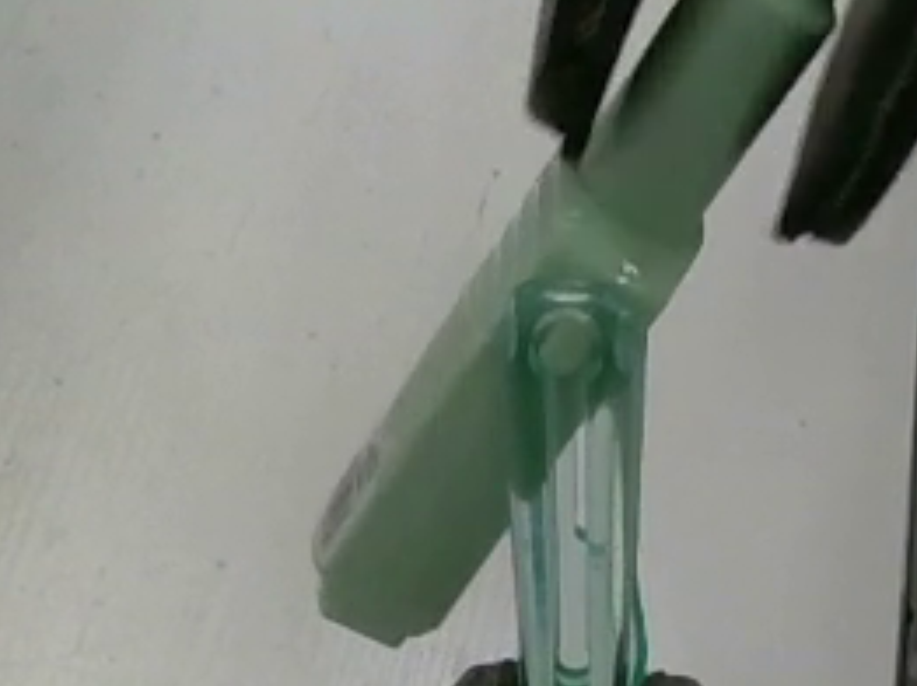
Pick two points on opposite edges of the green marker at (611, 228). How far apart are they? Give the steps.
Real size ≈ 1.3 cm
Opposite edges: (541, 181), (683, 277)
Apparent size = √((683 - 541)² + (277 - 181)²) = 171 px
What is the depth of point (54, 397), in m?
0.334
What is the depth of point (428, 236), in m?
0.399
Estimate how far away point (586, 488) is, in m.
0.113
